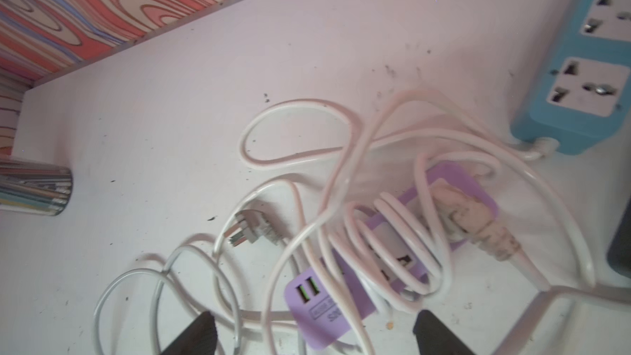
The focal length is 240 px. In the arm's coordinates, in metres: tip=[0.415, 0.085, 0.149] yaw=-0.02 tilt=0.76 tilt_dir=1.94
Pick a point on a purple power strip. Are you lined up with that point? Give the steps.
Purple power strip: at (318, 309)
Going straight down, the gripper lands at: (352, 294)
Offset right in the picture: about -0.026 m
Offset up in the picture: about -0.013 m
Picture right, in the arm's axes = (cos(yaw), sin(yaw)) = (cos(-0.02), sin(-0.02)) = (1.000, -0.020)
Picture up, in the arm's axes = (-sin(yaw), cos(yaw)) = (0.020, 1.000)
Move = offset right * picture right + offset up * picture up = -0.026 * (1.000, -0.020) + (-0.013) * (0.020, 1.000) = (-0.026, -0.012) m
New position = tip + move = (0.415, 0.085) + (-0.026, -0.012) = (0.389, 0.073) m
Length of the move = sqrt((-0.026)^2 + (-0.012)^2) = 0.029 m
Lined up (within 0.02 m)? 0.029 >= 0.02, so no
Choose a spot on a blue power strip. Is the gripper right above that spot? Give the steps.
Blue power strip: at (588, 68)
Going straight down, the gripper lands at: (352, 294)
Offset right in the picture: about 0.165 m
Offset up in the picture: about 0.144 m
Picture right, in the arm's axes = (cos(yaw), sin(yaw)) = (cos(-0.02), sin(-0.02)) = (1.000, -0.020)
Picture up, in the arm's axes = (-sin(yaw), cos(yaw)) = (0.020, 1.000)
Move = offset right * picture right + offset up * picture up = 0.165 * (1.000, -0.020) + 0.144 * (0.020, 1.000) = (0.168, 0.141) m
New position = tip + move = (0.415, 0.085) + (0.168, 0.141) = (0.583, 0.226) m
Length of the move = sqrt(0.168^2 + 0.141^2) = 0.219 m
Lined up (within 0.02 m)? 0.219 >= 0.02, so no
